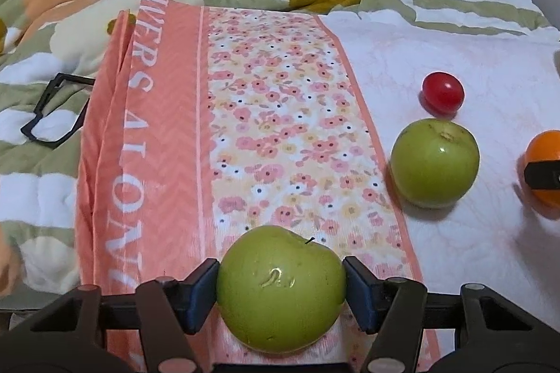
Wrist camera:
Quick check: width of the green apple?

49 mm

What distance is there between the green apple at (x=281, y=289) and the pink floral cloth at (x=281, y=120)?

135 mm

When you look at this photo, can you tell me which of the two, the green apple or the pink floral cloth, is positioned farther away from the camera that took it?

the pink floral cloth

